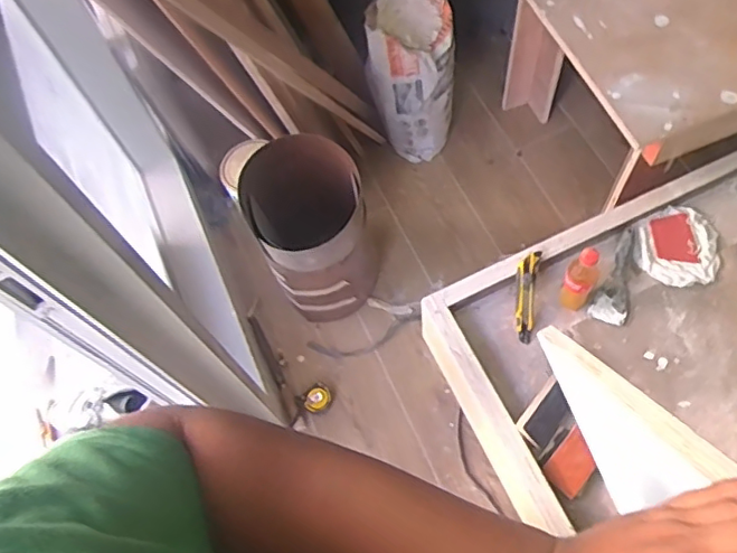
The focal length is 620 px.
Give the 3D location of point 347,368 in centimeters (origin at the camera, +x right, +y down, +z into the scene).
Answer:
(-4.7, 22.5, 154.2)

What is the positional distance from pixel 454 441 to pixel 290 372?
0.429 m

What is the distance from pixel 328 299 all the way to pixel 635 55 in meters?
0.842

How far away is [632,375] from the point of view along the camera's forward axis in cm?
109.2

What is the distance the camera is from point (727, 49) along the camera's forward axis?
1.147 meters

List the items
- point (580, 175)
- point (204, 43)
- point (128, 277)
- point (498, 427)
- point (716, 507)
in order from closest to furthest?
point (716, 507)
point (128, 277)
point (498, 427)
point (204, 43)
point (580, 175)

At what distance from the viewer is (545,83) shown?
165.2 cm

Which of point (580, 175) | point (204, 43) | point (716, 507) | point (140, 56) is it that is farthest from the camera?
point (580, 175)

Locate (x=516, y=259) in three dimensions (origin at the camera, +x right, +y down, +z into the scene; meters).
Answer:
(0.283, -0.033, 1.165)

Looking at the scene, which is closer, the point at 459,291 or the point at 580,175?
the point at 459,291

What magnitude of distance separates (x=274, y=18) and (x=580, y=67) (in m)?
0.649

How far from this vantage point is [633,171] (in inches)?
49.91

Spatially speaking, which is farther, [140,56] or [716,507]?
[140,56]

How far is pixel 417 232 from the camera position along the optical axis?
173.7cm

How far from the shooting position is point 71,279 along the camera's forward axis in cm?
69.9

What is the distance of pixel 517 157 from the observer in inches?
68.22

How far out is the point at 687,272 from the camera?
1.153 metres

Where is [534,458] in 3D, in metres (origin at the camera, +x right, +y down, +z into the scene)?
(0.275, 0.300, 1.012)

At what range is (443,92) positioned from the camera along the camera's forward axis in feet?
5.308

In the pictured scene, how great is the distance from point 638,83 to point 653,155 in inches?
5.47

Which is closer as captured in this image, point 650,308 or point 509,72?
point 650,308

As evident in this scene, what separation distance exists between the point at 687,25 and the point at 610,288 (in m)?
0.553

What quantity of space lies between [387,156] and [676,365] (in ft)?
3.200
